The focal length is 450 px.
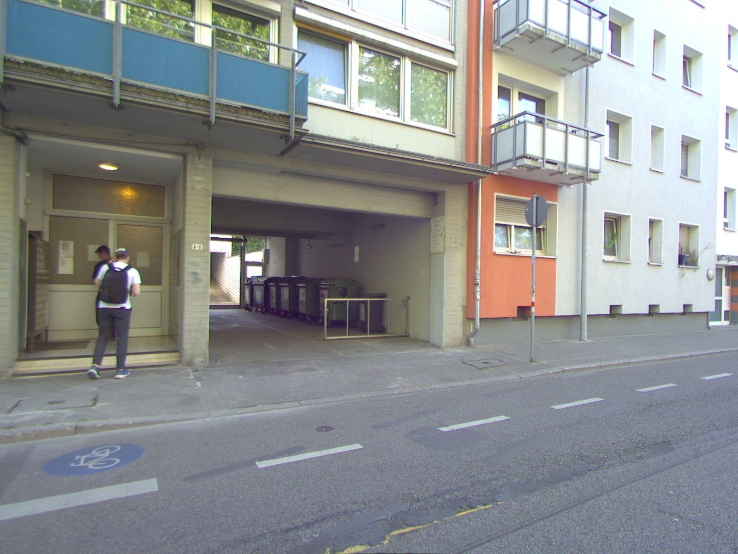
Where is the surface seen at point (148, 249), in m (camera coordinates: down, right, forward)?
(-0.54, -4.49, 9.57)

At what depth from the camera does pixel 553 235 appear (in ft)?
37.5

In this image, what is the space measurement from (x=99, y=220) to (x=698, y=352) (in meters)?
13.4

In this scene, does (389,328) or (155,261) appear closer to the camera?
(155,261)

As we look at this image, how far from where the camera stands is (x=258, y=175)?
8.64m

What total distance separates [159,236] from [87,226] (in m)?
1.26

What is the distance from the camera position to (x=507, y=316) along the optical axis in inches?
429

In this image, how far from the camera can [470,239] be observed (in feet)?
33.2

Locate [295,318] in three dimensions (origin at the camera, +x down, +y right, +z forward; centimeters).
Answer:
(131, -240, 1523)

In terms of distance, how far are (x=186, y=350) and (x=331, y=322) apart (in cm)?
673

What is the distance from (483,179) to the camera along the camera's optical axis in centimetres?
1033

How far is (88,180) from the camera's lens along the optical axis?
9.12 metres

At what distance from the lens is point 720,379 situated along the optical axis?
7291mm

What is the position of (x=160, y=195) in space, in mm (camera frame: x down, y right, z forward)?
(-1620, -4298, 9687)

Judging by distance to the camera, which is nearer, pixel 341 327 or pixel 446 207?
pixel 446 207

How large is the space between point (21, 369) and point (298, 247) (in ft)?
41.4

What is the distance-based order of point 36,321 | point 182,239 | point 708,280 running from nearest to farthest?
1. point 182,239
2. point 36,321
3. point 708,280

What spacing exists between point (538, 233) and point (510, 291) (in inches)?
77.8

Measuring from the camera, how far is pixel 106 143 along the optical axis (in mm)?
7332

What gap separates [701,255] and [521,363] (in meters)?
10.6

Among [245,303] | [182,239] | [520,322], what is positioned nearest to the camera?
[182,239]

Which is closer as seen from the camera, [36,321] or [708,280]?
[36,321]

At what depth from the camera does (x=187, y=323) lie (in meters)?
7.61
